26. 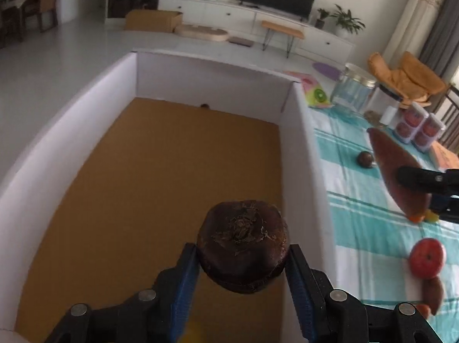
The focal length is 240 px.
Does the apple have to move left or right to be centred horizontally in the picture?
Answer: Left.
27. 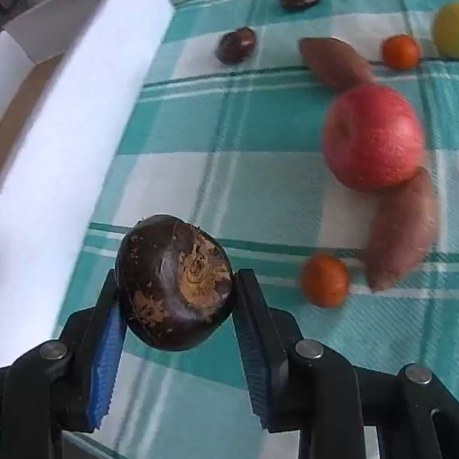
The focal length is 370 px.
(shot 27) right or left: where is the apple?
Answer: Right.
